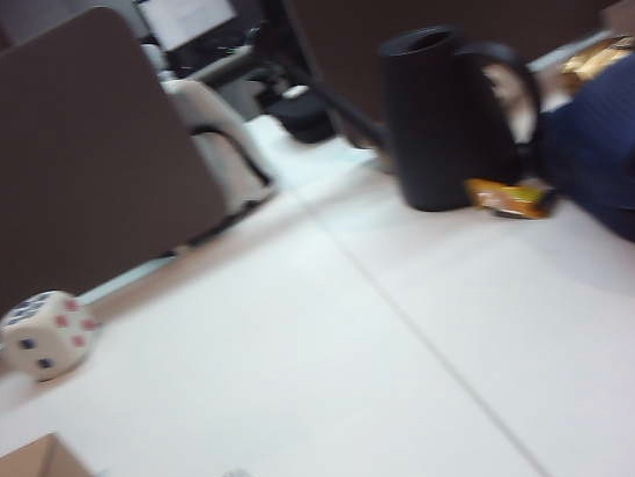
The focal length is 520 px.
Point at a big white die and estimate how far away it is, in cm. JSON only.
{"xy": [45, 332], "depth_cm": 62.7}
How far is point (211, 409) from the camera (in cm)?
47.4
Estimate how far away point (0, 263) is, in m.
0.750
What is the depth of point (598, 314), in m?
0.379
